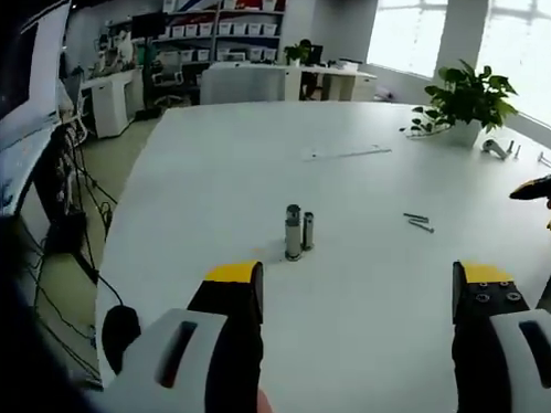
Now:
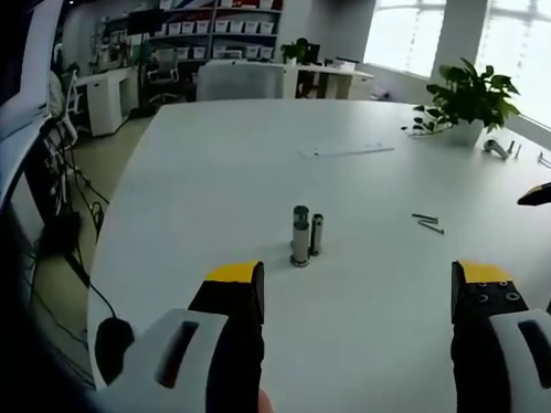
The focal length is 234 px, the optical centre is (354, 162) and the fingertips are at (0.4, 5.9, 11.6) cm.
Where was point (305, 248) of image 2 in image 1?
[297, 243]
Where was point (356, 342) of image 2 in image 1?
[352, 336]
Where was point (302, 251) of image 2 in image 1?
[294, 246]
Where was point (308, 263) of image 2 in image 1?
[301, 257]
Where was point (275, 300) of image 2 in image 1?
[272, 298]
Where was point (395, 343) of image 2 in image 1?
[391, 340]
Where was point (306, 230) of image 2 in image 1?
[298, 226]
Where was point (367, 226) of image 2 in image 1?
[359, 224]
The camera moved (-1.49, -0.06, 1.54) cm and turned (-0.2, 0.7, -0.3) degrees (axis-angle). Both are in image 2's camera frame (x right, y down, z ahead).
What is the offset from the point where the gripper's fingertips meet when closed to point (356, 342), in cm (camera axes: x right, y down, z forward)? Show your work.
Same point in image 1: (352, 336)
Lens distortion: too large to triangulate
Depth by eye ~ 19.0 cm
Right of the camera ~ 0.2 cm
Down from the camera ~ 18.8 cm
Offset = (right, down, depth) - fingertips = (0.2, 18.8, 19.0) - (0.4, 5.9, 11.6) = (-0.2, 12.9, 7.4) cm
If I closed now, would that point be between the fingertips? no
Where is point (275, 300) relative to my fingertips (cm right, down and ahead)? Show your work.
Same point in image 1: (272, 298)
Lens distortion: too large to triangulate
Depth by eye ~ 21.8 cm
Right of the camera ~ -8.9 cm
Down from the camera ~ 15.5 cm
Offset = (right, down, depth) - fingertips = (-8.9, 15.5, 21.8) - (0.4, 5.9, 11.6) = (-9.3, 9.6, 10.2) cm
If I closed now, would that point be between the fingertips? no
